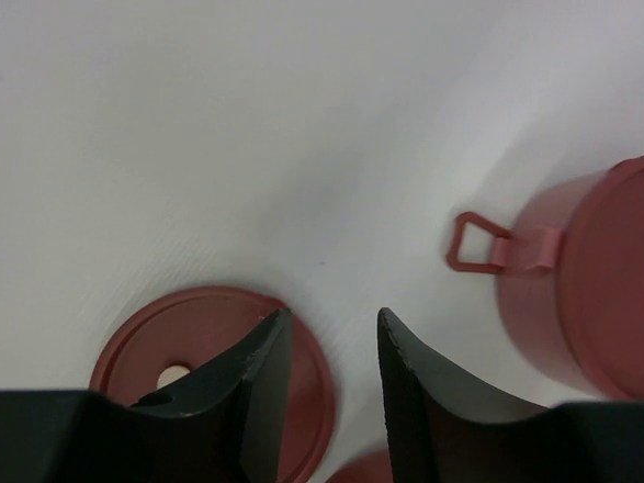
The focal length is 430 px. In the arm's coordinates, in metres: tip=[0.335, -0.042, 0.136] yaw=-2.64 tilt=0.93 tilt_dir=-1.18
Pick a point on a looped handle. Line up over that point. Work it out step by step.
Looped handle: pixel (494, 268)
Spot straight below the gripper: (306, 304)
Offset right in the image ≈ 0.121 m
Offset up in the image ≈ 0.021 m
Image right, in the arm's axes = (cos(yaw), sin(yaw)) = (cos(-2.64), sin(-2.64)) = (-0.877, -0.481)
Image up, in the arm's axes = (-sin(yaw), cos(yaw)) = (0.481, -0.877)
Move = offset right × image right + offset up × image up = 0.121 × (-0.877, -0.481) + 0.021 × (0.481, -0.877) = (-0.096, -0.077) m
Goal = tip + move = (0.335, -0.042) + (-0.096, -0.077) = (0.239, -0.119) m
Length of the move = √((-0.096)² + (-0.077)²) = 0.123 m
Lined up already (within 0.02 m)? 0.123 ≥ 0.02, so no
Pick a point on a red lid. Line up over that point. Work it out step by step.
Red lid: pixel (187, 326)
Spot straight below the gripper: (306, 304)
Offset right in the image ≈ -0.072 m
Offset up in the image ≈ -0.013 m
Image right, in the arm's axes = (cos(yaw), sin(yaw)) = (cos(-2.64), sin(-2.64)) = (-0.877, -0.481)
Image up, in the arm's axes = (-sin(yaw), cos(yaw)) = (0.481, -0.877)
Move = offset right × image right + offset up × image up = -0.072 × (-0.877, -0.481) + (-0.013) × (0.481, -0.877) = (0.057, 0.046) m
Goal = tip + move = (0.335, -0.042) + (0.057, 0.046) = (0.392, 0.004) m
Length of the move = √(0.057² + 0.046²) = 0.073 m
Lined up already (within 0.02 m)? 0.073 ≥ 0.02, so no
